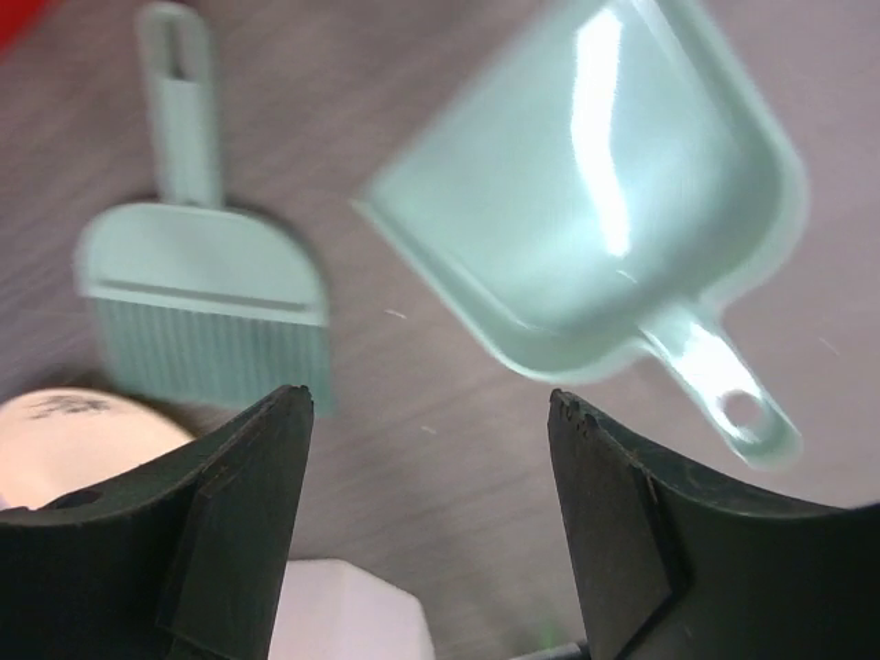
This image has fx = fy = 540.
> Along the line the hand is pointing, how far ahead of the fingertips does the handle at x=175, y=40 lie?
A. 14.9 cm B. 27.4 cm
A
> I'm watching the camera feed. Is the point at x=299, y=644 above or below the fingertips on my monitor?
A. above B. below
B
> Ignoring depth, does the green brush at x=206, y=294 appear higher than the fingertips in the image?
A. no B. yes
B
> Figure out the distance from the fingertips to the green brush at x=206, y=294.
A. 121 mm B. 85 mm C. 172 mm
C
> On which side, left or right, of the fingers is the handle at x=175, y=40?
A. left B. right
A
